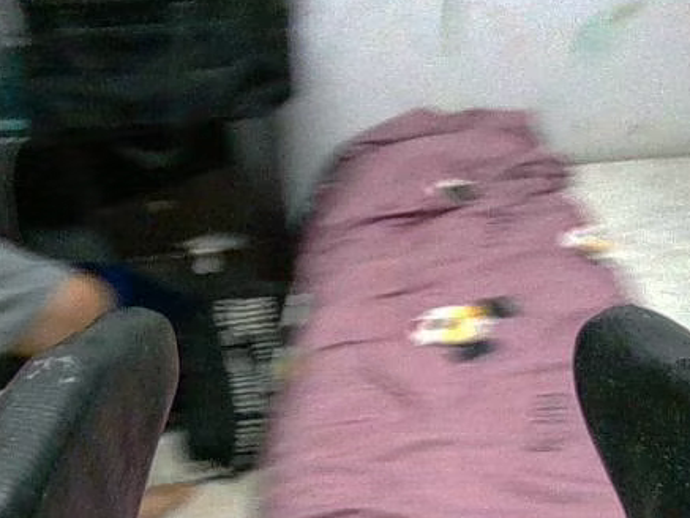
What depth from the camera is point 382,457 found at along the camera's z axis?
60.1 centimetres

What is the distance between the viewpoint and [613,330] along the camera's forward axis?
0.298ft

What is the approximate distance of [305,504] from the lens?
1.842ft

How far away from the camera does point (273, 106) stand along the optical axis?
42.22 inches

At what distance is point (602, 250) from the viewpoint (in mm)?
977

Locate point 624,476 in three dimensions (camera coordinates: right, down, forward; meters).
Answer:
(0.038, 0.029, 0.085)

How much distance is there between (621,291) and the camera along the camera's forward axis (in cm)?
84.5

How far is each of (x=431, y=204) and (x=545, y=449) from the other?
584 mm

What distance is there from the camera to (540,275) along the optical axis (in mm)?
895

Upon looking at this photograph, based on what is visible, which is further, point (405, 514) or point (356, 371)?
point (356, 371)

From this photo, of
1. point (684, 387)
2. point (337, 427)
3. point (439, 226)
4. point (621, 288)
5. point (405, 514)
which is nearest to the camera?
point (684, 387)

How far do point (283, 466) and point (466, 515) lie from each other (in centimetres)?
19.4

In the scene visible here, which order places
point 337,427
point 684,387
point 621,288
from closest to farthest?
point 684,387 < point 337,427 < point 621,288

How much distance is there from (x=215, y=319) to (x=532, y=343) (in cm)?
60.5

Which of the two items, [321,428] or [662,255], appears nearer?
[321,428]

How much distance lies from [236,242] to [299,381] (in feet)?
1.415

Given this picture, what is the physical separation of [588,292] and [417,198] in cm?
37.3

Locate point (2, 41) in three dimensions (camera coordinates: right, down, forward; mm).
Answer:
(-612, -386, 1168)

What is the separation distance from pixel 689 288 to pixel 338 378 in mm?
497

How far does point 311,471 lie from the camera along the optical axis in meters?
0.601

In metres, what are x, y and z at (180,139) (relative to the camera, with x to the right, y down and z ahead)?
(-0.262, -0.188, 1.038)

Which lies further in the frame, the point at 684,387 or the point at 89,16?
the point at 89,16

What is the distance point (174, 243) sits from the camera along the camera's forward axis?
114.3cm
